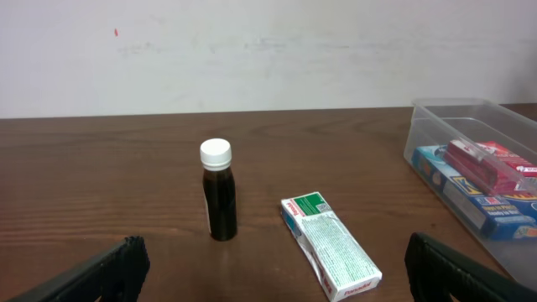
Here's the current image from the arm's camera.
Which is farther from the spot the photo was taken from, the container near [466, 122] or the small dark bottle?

The container

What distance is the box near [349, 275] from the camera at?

~24.1 cm

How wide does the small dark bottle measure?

~3.0 cm

